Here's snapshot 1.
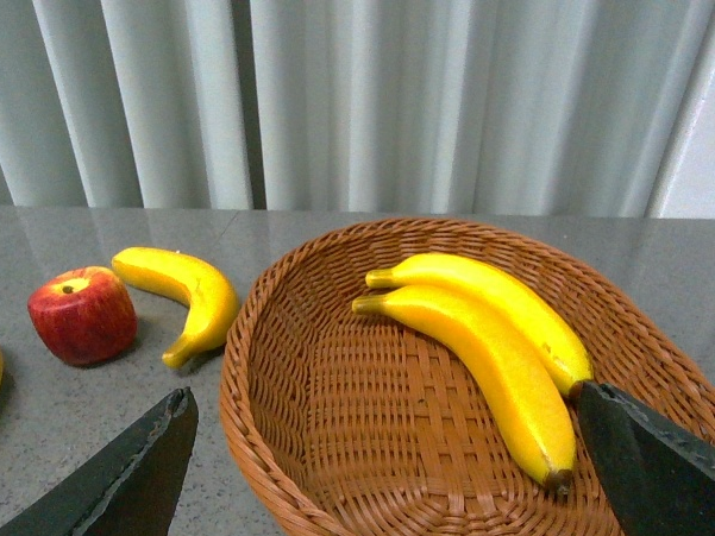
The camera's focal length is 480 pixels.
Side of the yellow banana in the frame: right.
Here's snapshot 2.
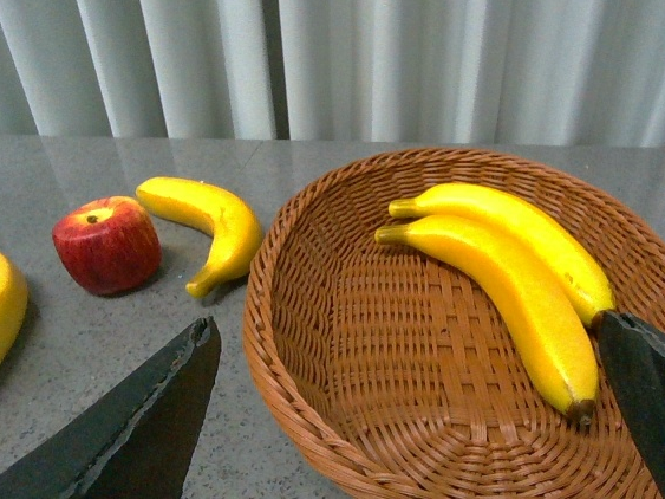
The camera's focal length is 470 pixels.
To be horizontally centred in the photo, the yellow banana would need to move left.
